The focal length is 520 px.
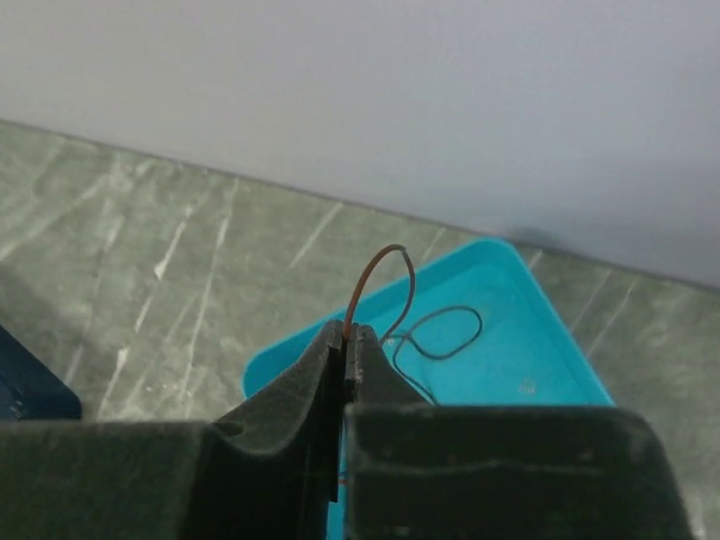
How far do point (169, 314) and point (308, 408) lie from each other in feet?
1.131

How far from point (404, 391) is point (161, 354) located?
34.0 cm

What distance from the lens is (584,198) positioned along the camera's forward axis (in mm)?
281

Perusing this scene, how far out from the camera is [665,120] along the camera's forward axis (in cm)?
20.3

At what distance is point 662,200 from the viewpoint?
0.256 meters

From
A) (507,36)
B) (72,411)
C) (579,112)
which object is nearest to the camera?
(507,36)

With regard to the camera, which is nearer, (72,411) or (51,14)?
(51,14)

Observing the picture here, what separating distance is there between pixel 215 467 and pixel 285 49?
0.244 meters

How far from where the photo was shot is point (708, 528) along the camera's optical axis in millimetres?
286

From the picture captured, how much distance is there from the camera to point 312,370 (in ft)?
0.347

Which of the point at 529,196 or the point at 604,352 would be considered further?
the point at 604,352

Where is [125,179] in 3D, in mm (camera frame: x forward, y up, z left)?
(449, 78, 202)

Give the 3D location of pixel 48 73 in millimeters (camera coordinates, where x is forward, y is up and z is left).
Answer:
(368, 140, 221)

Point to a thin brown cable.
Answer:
(368,270)

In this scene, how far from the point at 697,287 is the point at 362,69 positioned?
25.3cm

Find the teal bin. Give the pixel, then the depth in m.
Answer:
(511, 357), 0.334 m

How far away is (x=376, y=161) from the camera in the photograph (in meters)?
0.325

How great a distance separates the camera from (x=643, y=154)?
0.227 metres

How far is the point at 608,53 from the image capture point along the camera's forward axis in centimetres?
18.2
